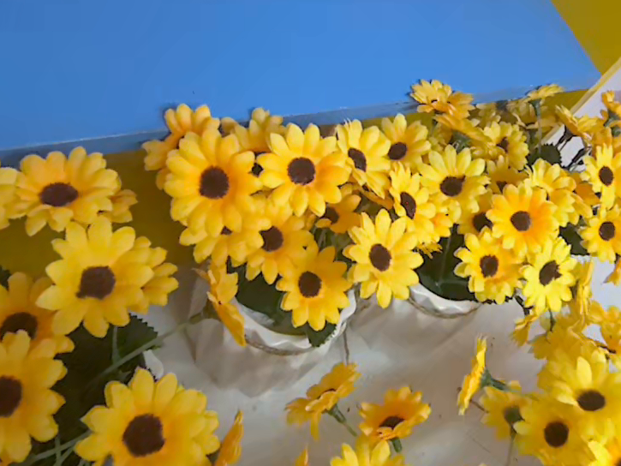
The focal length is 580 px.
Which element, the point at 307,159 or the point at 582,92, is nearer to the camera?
the point at 307,159

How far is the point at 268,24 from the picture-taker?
0.314 meters

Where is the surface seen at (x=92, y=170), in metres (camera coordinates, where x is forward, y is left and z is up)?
(0.224, 0.078, 0.023)

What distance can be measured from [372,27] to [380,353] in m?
0.205

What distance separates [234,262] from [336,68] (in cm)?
12.2

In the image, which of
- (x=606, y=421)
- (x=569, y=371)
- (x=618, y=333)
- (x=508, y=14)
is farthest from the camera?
(x=508, y=14)

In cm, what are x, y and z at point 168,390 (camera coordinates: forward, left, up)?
(20.5, 4.6, -4.8)

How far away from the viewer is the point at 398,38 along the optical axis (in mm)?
345

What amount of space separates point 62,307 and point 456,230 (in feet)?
0.670

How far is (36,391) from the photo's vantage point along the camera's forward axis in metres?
0.197

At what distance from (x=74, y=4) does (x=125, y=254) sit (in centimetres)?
13.1

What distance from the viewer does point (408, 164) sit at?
0.300 m

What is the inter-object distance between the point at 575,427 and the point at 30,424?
21.1 cm

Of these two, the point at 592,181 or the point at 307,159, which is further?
the point at 592,181

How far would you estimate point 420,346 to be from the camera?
0.392 metres

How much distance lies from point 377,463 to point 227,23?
8.43 inches

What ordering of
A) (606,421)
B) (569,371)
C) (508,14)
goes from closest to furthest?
1. (606,421)
2. (569,371)
3. (508,14)

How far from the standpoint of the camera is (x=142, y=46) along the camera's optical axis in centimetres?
28.0

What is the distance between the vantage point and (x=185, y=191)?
0.228 meters

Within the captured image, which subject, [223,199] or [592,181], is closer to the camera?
[223,199]

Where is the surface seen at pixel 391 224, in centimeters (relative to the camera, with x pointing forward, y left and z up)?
(25.3, -3.8, 0.4)

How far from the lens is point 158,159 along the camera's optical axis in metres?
0.256

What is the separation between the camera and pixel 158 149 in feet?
0.852
